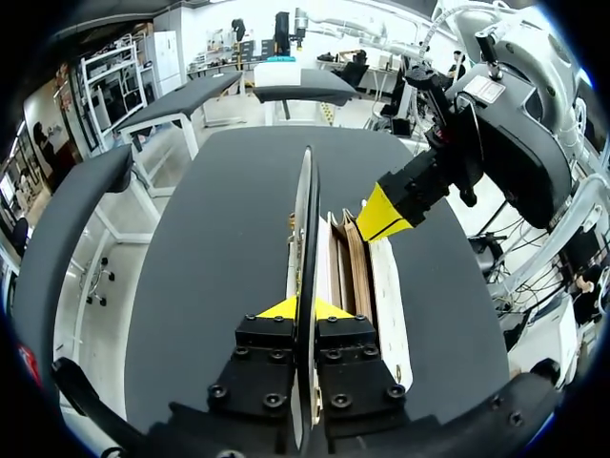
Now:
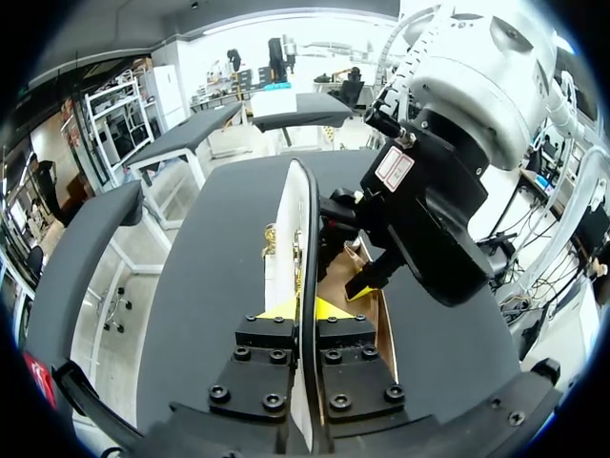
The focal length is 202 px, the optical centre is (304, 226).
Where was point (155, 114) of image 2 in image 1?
[151, 79]
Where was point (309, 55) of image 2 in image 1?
[317, 32]
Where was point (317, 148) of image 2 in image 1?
[315, 124]
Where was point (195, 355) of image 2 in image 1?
[188, 340]
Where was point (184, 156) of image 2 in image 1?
[178, 122]
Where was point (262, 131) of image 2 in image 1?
[261, 101]
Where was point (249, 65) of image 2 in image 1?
[252, 36]
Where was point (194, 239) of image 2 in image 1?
[187, 209]
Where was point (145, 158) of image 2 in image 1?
[137, 123]
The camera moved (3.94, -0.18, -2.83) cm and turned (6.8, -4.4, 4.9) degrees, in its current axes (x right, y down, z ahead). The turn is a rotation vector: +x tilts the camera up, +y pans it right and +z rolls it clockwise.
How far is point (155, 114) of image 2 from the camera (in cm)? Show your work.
In image 1: (151, 79)
Lens distortion: too large to triangulate
Depth ≈ 299.9 cm
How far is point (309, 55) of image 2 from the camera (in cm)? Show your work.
In image 1: (317, 32)
Lens distortion: too large to triangulate
Depth ≈ 176.6 cm
